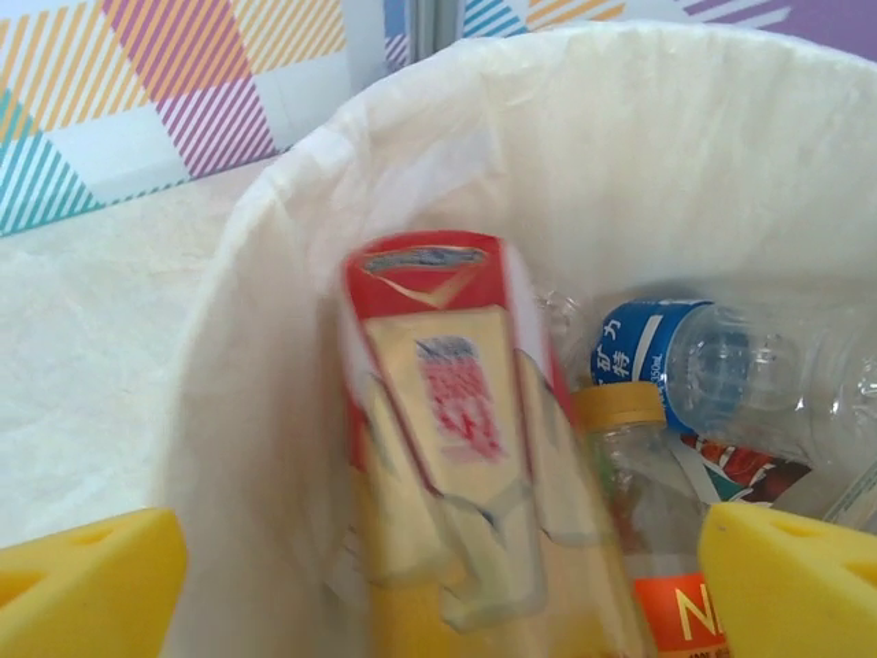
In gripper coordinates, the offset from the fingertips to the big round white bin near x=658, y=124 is 7.4 cm right, 5.5 cm up and 12.4 cm forward.
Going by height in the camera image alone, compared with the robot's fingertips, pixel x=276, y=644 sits lower.
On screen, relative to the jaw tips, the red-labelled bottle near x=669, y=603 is lower.
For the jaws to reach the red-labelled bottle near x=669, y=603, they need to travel 8.1 cm right, 9.6 cm down and 5.8 cm forward.
